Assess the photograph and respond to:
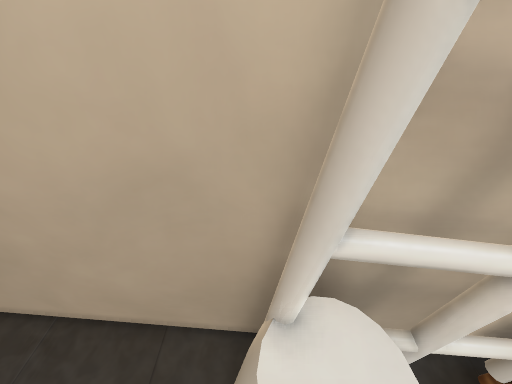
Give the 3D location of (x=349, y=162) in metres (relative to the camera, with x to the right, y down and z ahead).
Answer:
(0.049, -0.015, 0.116)

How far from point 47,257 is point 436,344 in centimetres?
65.1

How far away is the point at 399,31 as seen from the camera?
8.3 cm

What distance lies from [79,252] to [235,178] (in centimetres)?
35.4

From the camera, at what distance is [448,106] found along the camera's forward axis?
0.765 ft

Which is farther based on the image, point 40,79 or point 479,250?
point 40,79

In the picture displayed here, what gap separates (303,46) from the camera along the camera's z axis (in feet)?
0.669

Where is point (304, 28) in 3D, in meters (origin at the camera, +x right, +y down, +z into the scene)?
(0.043, -0.144, 0.196)

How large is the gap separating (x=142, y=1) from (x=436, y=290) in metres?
0.664

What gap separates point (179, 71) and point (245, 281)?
39.8 centimetres

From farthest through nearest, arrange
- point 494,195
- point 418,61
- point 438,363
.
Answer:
1. point 438,363
2. point 494,195
3. point 418,61

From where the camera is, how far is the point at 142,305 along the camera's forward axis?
55.3 centimetres

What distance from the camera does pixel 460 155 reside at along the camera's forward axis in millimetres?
269

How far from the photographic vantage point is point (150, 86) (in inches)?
9.04

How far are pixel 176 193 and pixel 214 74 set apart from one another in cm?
17.2

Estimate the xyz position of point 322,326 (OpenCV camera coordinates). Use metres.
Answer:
(0.074, 0.149, 0.245)

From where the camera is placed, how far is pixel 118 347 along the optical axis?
22.72 inches

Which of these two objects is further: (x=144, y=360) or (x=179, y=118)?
(x=144, y=360)

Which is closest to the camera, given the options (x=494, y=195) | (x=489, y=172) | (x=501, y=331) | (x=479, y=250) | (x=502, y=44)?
(x=479, y=250)

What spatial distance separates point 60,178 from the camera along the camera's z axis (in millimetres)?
309

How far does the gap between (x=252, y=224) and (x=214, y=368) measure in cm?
46.6

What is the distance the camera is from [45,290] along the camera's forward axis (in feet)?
1.700

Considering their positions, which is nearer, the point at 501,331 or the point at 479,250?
the point at 479,250
